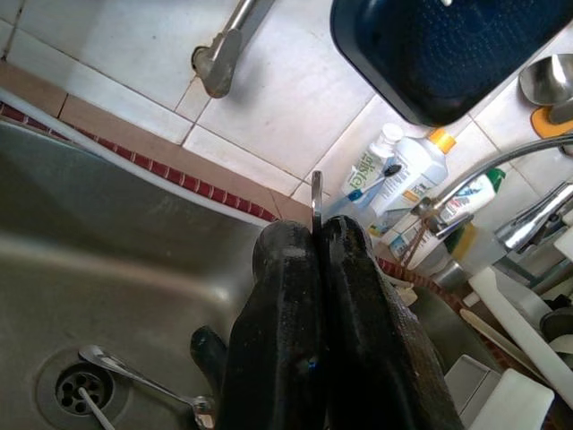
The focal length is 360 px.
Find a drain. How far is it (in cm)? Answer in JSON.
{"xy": [84, 375], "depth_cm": 34.1}
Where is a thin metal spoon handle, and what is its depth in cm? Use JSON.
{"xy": [98, 416], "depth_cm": 32.2}
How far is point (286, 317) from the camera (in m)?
0.062
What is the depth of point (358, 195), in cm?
47.3
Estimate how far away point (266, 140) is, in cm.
48.7
